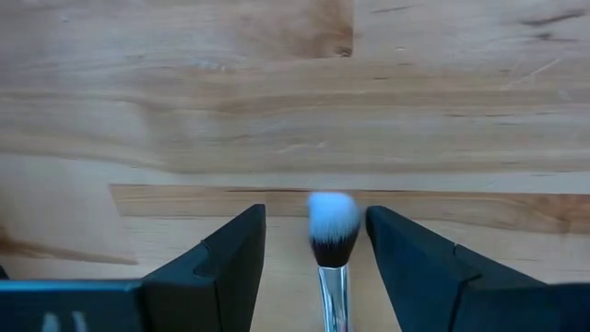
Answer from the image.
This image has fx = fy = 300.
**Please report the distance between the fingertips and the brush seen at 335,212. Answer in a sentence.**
The separation between the fingertips and the brush seen at 335,212 measures 0.7 cm.

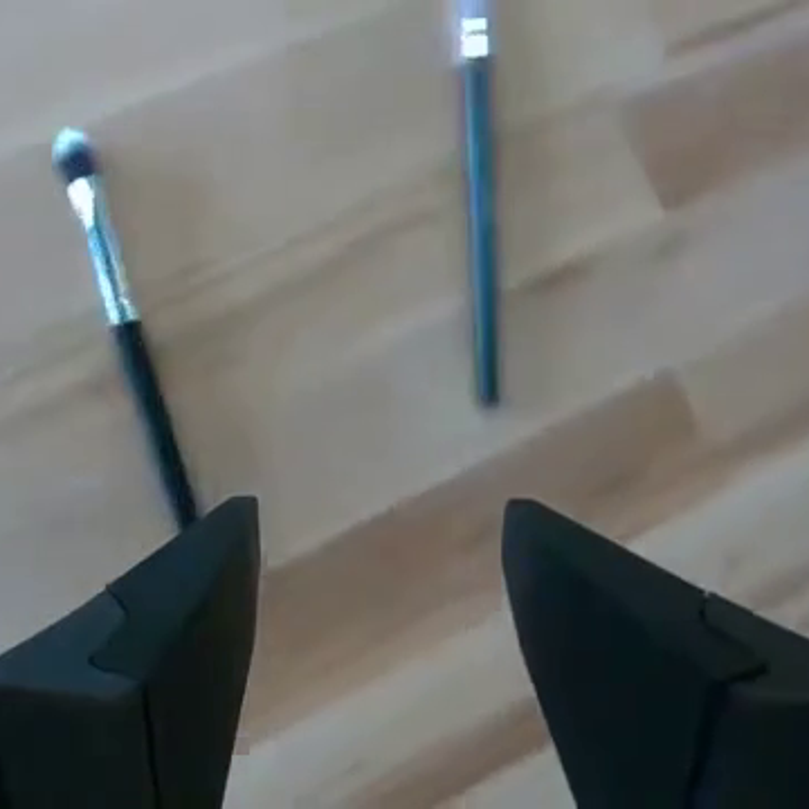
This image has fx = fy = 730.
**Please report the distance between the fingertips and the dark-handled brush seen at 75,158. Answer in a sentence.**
The separation between the fingertips and the dark-handled brush seen at 75,158 measures 14.1 cm.

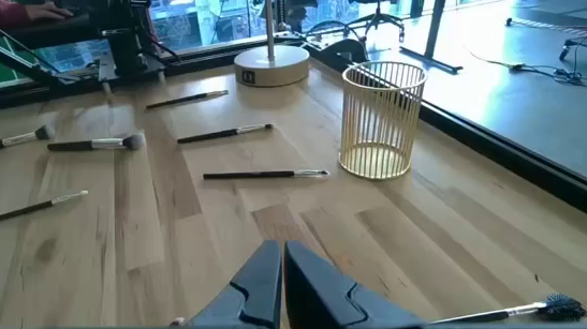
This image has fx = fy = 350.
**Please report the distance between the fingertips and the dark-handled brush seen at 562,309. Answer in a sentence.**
The separation between the fingertips and the dark-handled brush seen at 562,309 measures 23.8 cm.

